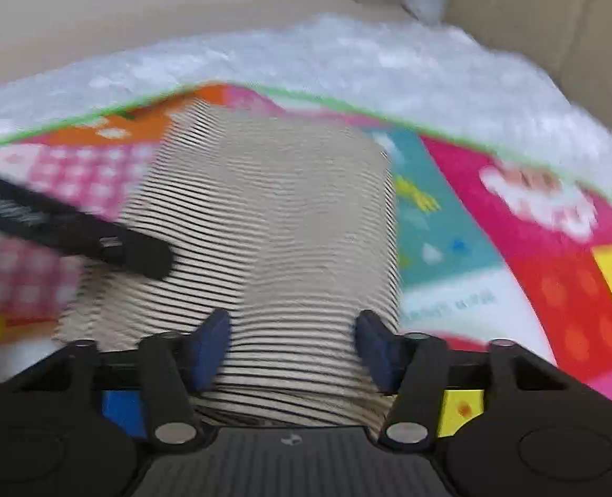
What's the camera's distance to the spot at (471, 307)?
The camera is 22.4 cm from the spot at (471, 307).
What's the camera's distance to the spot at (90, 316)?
The camera is 13.8 cm from the spot at (90, 316).
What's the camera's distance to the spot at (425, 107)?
The camera is 43.5 cm from the spot at (425, 107).
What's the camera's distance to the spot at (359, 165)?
The camera is 22.8 cm from the spot at (359, 165).
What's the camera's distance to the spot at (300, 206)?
The camera is 20.2 cm from the spot at (300, 206).
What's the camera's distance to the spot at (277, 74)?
The camera is 47.7 cm from the spot at (277, 74).
